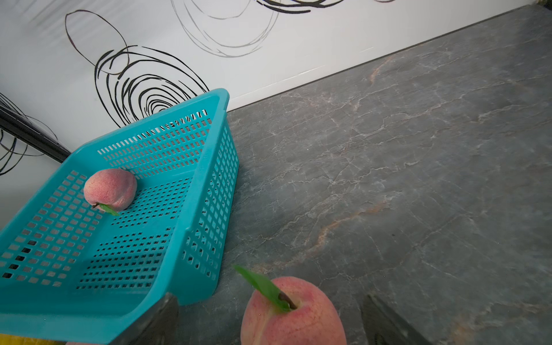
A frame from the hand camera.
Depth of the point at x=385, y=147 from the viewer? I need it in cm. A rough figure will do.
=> 24
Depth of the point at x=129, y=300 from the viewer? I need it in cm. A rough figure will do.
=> 25
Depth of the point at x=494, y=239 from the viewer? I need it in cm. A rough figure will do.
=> 15
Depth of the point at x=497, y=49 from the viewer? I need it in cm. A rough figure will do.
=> 26
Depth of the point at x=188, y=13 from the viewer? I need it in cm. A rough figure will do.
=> 37
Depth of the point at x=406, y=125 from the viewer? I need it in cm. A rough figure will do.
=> 25
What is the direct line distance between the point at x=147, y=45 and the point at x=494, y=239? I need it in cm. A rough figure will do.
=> 59
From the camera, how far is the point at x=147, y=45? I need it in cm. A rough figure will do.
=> 41
